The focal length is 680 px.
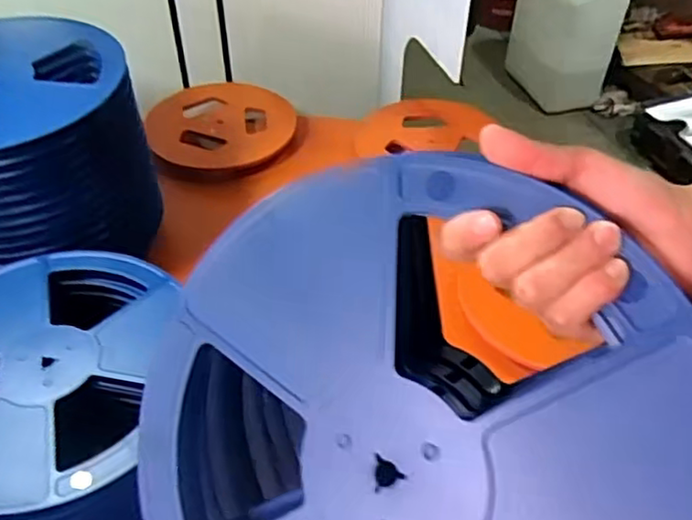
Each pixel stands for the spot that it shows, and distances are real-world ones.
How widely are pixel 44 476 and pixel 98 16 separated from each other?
0.851 meters

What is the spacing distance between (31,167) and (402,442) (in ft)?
2.000

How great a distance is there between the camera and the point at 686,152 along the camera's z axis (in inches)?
70.98

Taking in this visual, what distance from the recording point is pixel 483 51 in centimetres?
232.8

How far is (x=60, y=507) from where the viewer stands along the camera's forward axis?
600 mm

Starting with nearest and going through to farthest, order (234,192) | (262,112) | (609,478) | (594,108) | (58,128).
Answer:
(609,478)
(58,128)
(234,192)
(262,112)
(594,108)

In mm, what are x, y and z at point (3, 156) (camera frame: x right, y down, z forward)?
(-376, -114, 746)

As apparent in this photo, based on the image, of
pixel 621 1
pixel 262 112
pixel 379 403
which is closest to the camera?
pixel 379 403

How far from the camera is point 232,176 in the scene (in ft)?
3.655

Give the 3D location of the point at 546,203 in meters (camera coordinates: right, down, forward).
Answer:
(0.097, -0.027, 0.329)

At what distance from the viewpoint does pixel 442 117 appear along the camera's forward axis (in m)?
1.228

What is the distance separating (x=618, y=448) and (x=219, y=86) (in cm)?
108.1

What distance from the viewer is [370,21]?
1353 millimetres

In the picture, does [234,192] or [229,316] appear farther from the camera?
[234,192]

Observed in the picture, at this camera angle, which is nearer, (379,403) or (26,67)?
(379,403)

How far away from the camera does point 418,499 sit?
340 millimetres

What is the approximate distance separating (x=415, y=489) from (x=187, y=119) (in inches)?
37.78

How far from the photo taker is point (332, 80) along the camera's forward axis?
4.661 ft

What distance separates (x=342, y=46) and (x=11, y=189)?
31.47 inches

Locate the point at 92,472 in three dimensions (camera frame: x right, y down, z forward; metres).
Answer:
(-0.228, 0.192, 0.612)

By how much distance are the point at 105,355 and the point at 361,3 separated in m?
0.902

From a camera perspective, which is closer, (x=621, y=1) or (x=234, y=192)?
(x=234, y=192)

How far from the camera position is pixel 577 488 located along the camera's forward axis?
31.0 cm
